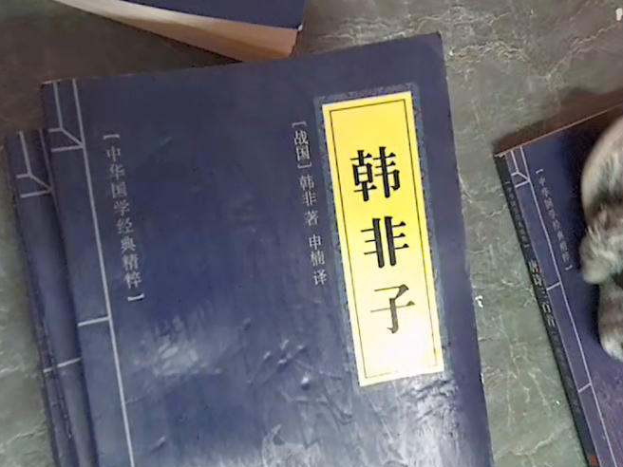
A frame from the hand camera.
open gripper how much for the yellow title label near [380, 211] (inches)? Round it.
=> Looks like 1 in.
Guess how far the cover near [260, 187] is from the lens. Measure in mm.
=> It's about 209 mm away.
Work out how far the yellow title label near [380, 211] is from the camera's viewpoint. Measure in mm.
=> Looks like 214 mm.
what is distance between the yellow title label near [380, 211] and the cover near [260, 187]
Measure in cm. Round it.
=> The distance is about 4 cm.
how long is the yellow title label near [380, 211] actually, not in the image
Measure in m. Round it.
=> I'd put the yellow title label near [380, 211] at 0.09 m.
